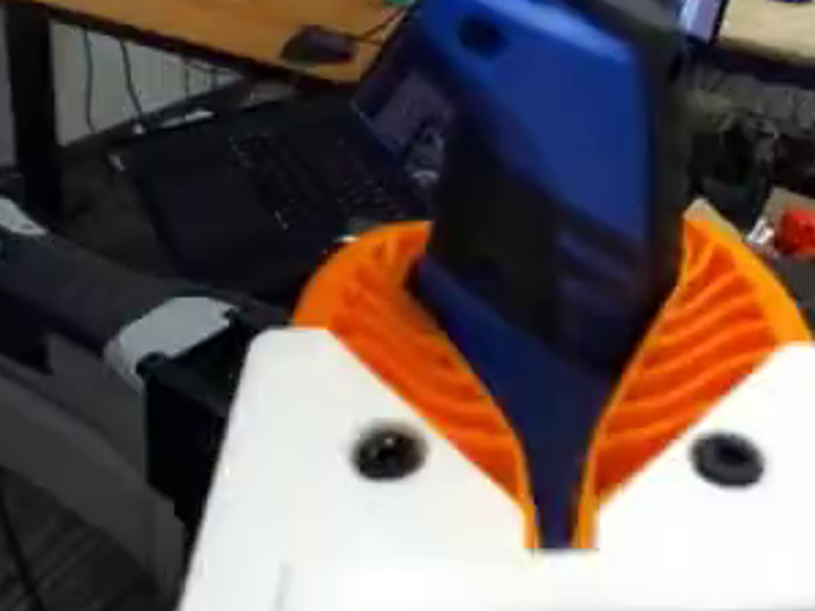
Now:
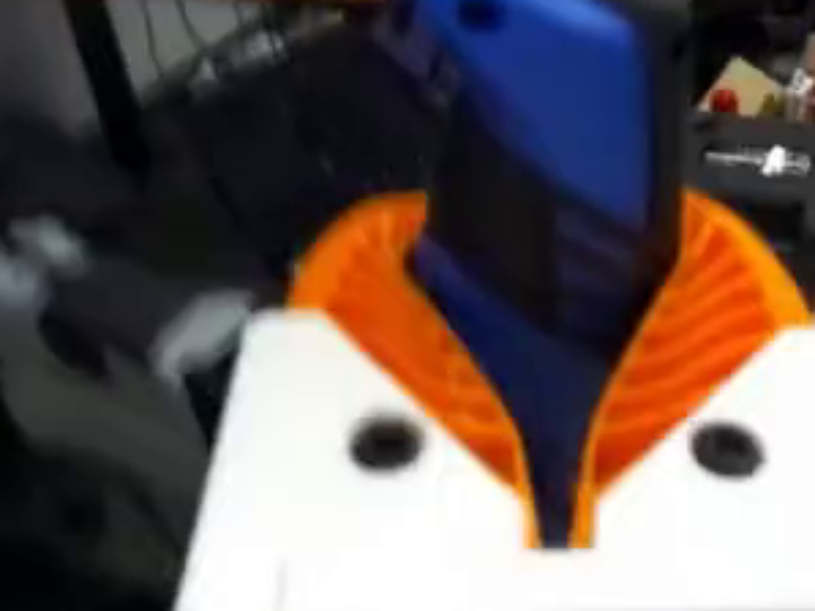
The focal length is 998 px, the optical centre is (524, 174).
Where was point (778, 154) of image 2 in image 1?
hidden
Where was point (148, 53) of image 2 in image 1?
[82, 107]
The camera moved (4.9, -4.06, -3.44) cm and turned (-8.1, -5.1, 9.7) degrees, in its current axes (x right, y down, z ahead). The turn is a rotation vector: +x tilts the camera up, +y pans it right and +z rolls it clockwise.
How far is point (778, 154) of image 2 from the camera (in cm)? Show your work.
Match in image 1: hidden, so can't triangulate
Depth by eye ≈ 83.1 cm
